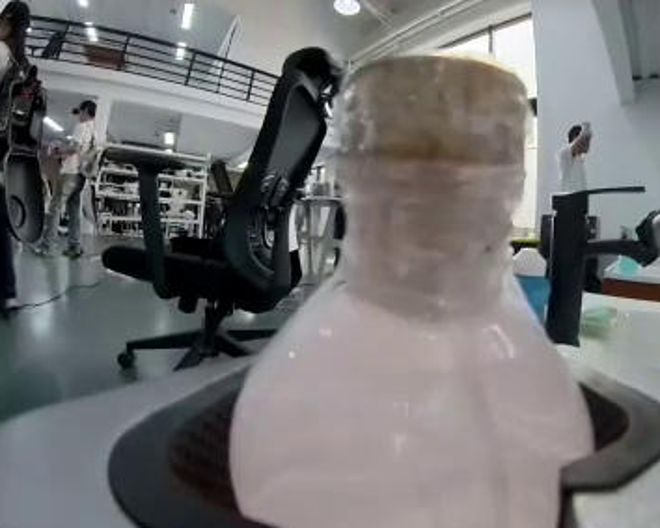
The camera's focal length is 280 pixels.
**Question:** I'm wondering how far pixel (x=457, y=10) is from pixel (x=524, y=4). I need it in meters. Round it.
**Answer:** 1.3

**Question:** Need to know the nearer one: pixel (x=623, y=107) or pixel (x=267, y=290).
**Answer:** pixel (x=267, y=290)

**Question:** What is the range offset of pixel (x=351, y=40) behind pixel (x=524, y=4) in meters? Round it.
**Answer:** 2.9

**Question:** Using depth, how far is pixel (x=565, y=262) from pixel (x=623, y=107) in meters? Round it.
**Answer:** 4.0

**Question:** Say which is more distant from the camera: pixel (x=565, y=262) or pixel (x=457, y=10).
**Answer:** pixel (x=457, y=10)

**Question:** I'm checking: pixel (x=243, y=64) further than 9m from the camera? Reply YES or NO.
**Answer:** NO

